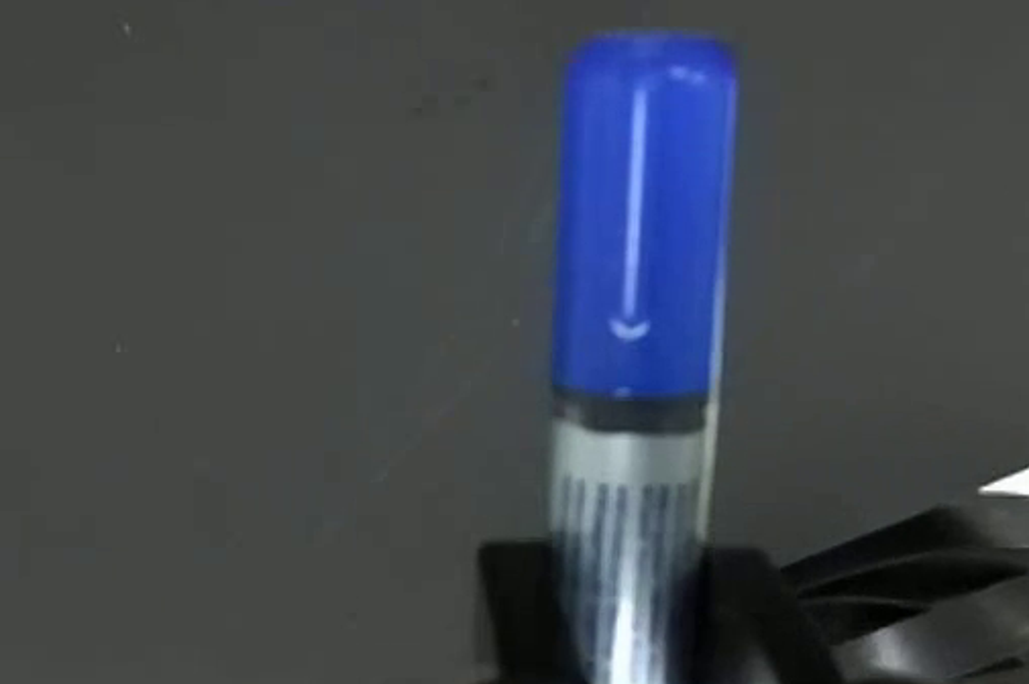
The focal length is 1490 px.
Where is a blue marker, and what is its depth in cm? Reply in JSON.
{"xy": [651, 82], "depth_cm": 14.3}
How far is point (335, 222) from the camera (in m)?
0.386
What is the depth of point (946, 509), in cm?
53.1
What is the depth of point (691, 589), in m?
0.160
